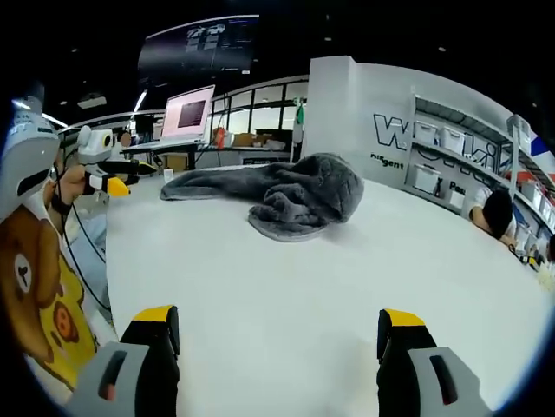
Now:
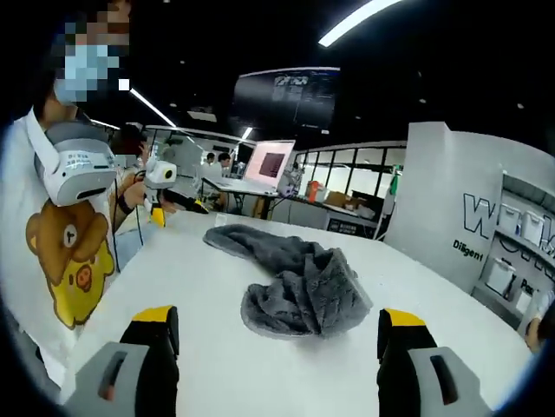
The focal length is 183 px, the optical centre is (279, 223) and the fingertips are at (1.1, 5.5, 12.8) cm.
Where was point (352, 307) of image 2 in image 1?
[358, 186]
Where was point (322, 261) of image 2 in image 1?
[305, 166]
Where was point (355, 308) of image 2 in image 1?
[359, 187]
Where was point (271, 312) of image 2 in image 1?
[291, 218]
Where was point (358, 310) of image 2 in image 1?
[360, 188]
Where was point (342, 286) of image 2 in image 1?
[345, 172]
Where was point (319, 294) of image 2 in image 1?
[328, 186]
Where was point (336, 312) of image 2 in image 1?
[348, 193]
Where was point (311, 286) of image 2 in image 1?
[317, 182]
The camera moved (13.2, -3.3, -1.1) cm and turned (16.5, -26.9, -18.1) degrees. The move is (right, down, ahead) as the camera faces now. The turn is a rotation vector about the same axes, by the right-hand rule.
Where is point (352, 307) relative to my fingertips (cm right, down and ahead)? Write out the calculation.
In image 1: (358, 186)
Lens distortion: noticeable, but triangulation still works here
Without the rotation = (358, 186) rotated by (-16.5, 26.9, 18.1) degrees = (501, 291)
Parallax in x = 501 - 352 = 149 px
Pixels from centre = 501 - 279 = 222 px
Depth = (focal length · move right - pixels from centre · move ahead) / parallax = (183 · 13.2 - 222 · (-1.1)) / 149 = (2415.6 - (-244.2)) / 149 = 2659.8 / 149 = 17.9 cm
Right of the camera ≈ 8.3 cm
Down from the camera ≈ 9.5 cm
Offset = (right, down, depth) - fingertips = (8.3, 9.5, 17.9) - (1.1, 5.5, 12.8) = (7.2, 4.0, 5.1) cm
Would the fingertips close on that exact spot? no
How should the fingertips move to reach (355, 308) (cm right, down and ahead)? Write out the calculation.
In image 1: (359, 187)
Lens distortion: noticeable, but triangulation still works here
Without the rotation = (359, 187) rotated by (-16.5, 26.9, 18.1) degrees = (503, 293)
Parallax in x = 503 - 355 = 148 px
Pixels from centre = 503 - 279 = 224 px
Depth = (focal length · move right - pixels from centre · move ahead) / parallax = (183 · 13.2 - 224 · (-1.1)) / 148 = (2415.6 - (-246.4)) / 148 = 2662 / 148 = 18.0 cm
Right of the camera ≈ 8.7 cm
Down from the camera ≈ 9.8 cm
Offset = (right, down, depth) - fingertips = (8.7, 9.8, 18.0) - (1.1, 5.5, 12.8) = (7.6, 4.3, 5.2) cm
Would the fingertips close on that exact spot? no
